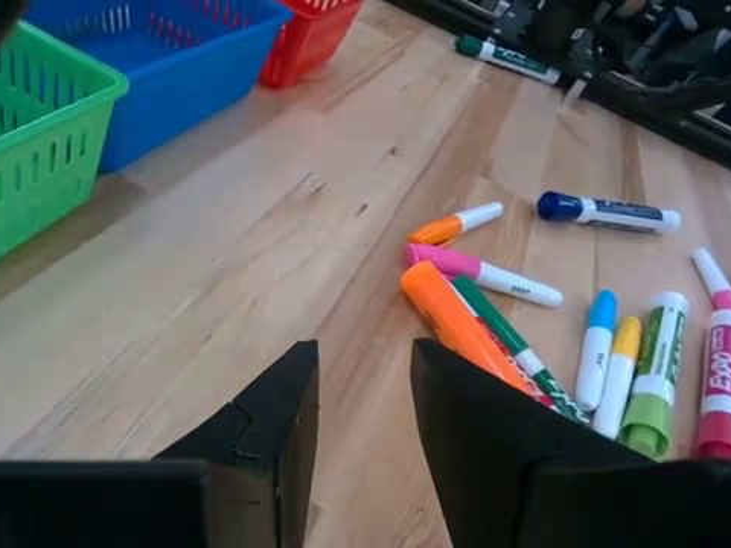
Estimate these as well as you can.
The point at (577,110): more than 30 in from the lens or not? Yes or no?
no

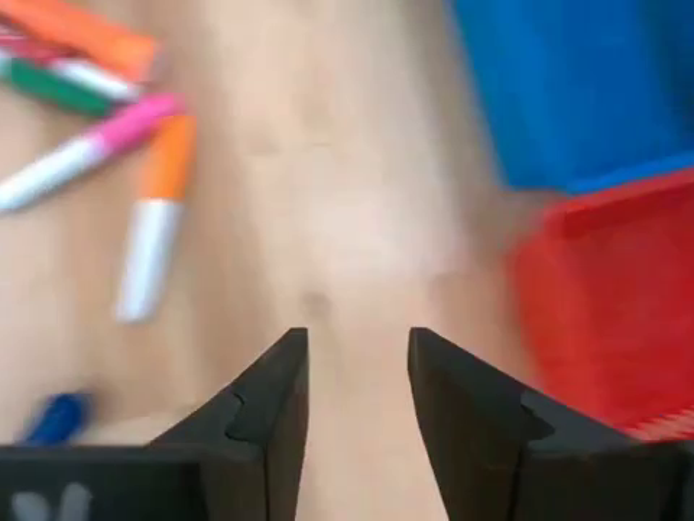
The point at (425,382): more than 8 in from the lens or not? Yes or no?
no

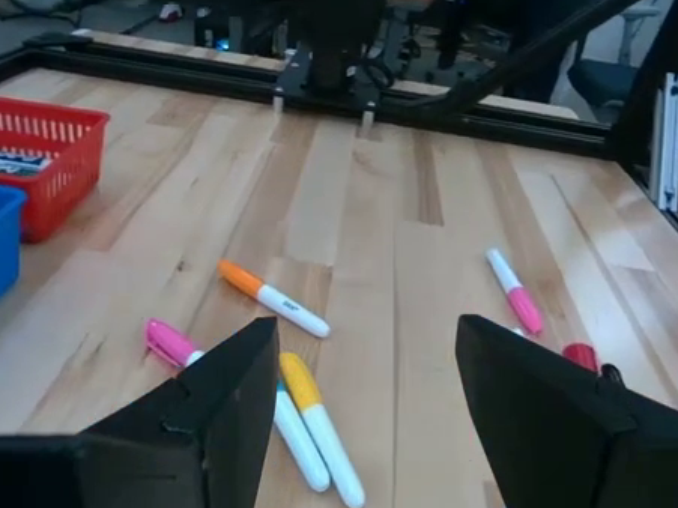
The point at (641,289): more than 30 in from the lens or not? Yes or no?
no

